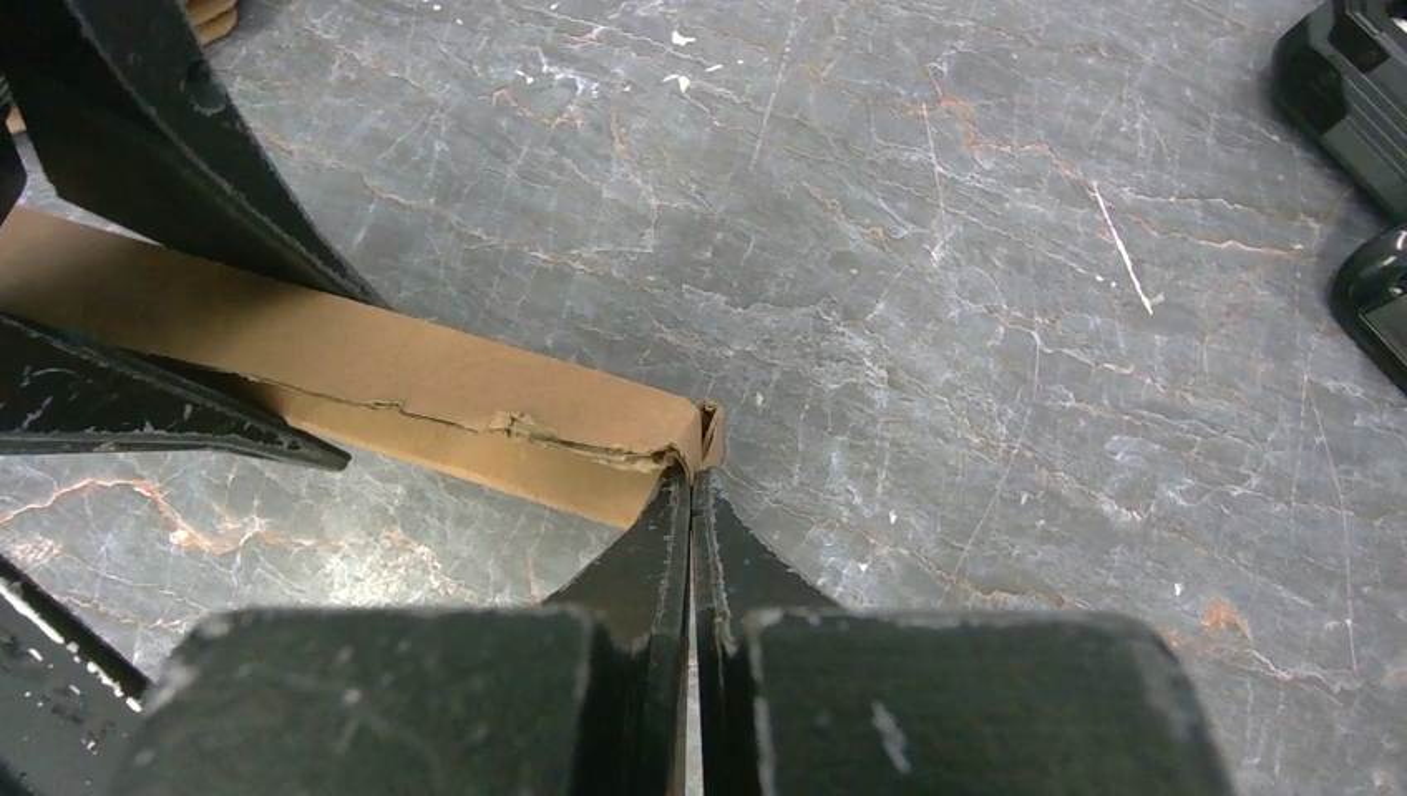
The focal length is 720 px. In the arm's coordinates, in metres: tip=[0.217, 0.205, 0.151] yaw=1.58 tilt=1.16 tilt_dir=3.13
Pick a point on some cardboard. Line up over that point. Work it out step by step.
Cardboard: pixel (520, 422)
Where the gripper would land: (676, 539)
Error right in the picture ≈ -0.035 m
Error up in the picture ≈ 0.009 m
Picture right, in the arm's axes = (cos(yaw), sin(yaw)) = (cos(1.58), sin(1.58)) = (-0.009, 1.000)
Picture up, in the arm's axes = (-sin(yaw), cos(yaw)) = (-1.000, -0.009)
Move = error right · picture right + error up · picture up = -0.035 · (-0.009, 1.000) + 0.009 · (-1.000, -0.009) = (-0.009, -0.035) m
Target = tip + move = (0.217, 0.205) + (-0.009, -0.035) = (0.208, 0.170) m
Length of the move = √((-0.009)² + (-0.035)²) = 0.036 m
Lined up already (within 0.02 m)? 0.036 ≥ 0.02, so no
